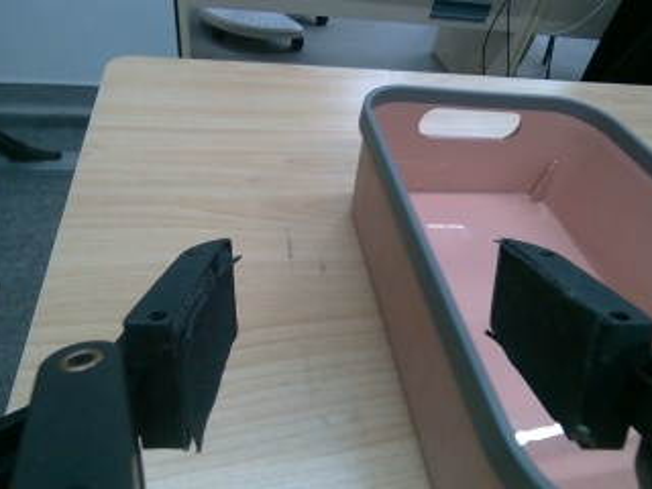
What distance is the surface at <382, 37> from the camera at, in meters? 2.131
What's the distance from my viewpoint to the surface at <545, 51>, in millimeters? 2034
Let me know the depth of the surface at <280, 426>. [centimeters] 22.2
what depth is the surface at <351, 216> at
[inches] 13.4
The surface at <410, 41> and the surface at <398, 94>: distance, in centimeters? 206.8
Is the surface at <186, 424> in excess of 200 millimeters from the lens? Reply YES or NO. NO
